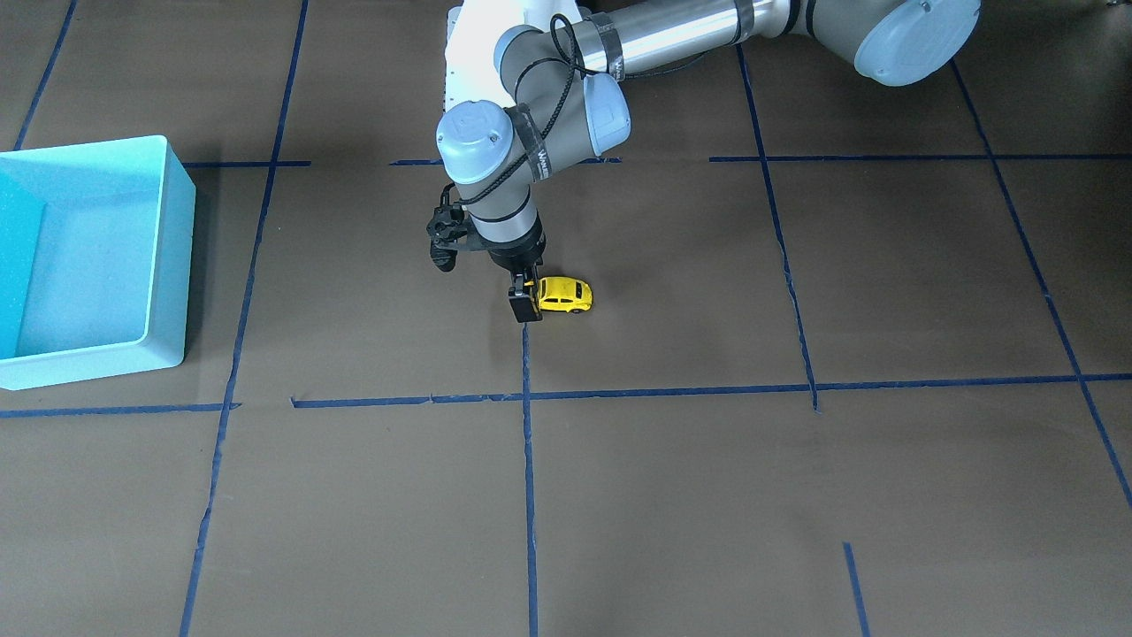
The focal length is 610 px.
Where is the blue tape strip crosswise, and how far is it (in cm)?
(1024, 384), 87.5 cm
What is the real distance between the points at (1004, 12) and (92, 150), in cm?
159.9
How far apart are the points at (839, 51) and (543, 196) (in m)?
0.452
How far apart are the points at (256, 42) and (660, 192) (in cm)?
75.5
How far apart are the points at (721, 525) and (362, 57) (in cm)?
96.0
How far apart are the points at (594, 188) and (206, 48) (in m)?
0.732
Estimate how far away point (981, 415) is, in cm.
85.1
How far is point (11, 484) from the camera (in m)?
0.755
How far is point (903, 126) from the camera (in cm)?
106.4
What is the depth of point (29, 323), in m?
0.842
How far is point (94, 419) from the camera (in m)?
0.794
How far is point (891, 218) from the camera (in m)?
0.980
